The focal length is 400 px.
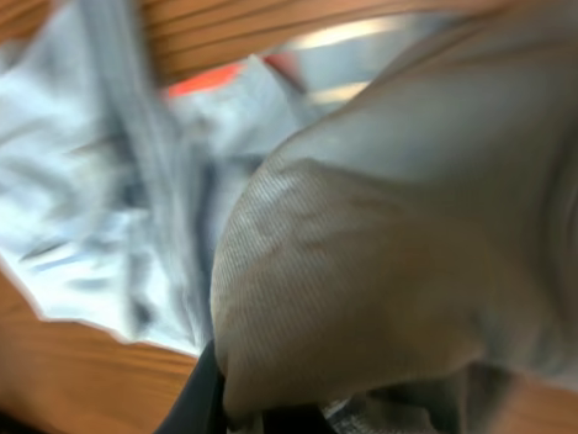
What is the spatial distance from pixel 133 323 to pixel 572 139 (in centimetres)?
25.6

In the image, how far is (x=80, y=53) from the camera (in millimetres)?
200

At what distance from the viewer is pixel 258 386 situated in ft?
0.222

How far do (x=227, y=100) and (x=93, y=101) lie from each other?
0.275 ft

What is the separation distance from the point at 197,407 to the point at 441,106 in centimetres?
12.0

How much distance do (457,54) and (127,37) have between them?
14.7 cm

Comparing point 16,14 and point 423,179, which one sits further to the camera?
point 16,14

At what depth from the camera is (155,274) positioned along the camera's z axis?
0.805 feet

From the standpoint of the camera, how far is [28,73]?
21.4 cm

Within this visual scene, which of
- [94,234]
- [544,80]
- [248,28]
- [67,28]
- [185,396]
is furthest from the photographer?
[94,234]

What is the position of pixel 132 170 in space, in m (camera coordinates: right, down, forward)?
(-0.090, -0.027, 0.222)

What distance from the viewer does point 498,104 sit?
0.136 m

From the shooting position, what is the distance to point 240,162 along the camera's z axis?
0.645ft

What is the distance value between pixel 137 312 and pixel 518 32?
0.822 ft

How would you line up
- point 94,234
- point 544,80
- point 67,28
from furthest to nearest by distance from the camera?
point 94,234, point 67,28, point 544,80

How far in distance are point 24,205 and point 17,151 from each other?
0.036m

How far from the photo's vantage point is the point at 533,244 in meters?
0.150

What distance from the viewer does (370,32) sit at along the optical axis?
0.503 feet

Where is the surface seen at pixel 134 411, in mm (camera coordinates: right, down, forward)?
(-138, 175, 345)

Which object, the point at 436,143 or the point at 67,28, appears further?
the point at 67,28

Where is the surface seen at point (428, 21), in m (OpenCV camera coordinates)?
(0.049, -0.069, 0.146)

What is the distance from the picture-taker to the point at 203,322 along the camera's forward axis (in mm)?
246

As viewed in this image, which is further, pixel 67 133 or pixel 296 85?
pixel 67 133
